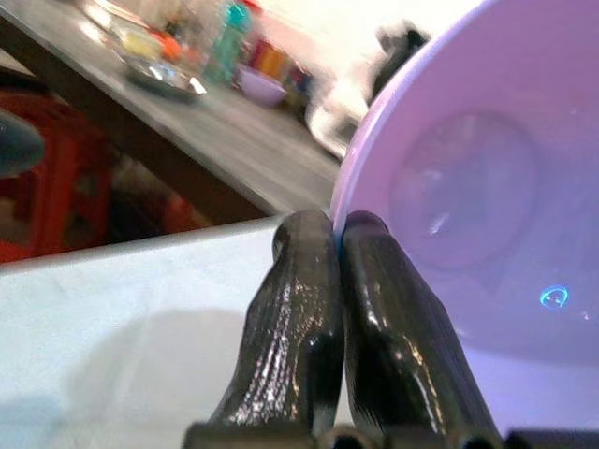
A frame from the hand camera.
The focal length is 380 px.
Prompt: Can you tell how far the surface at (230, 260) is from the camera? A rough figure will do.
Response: Close to 26 cm.

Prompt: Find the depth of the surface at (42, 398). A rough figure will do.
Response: It's 13 cm away.

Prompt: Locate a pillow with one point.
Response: The camera can't see the pillow from here.

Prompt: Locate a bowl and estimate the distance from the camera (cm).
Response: (488, 187), 14 cm

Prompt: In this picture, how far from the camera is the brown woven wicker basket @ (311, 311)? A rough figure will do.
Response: I can't find the brown woven wicker basket in this picture.

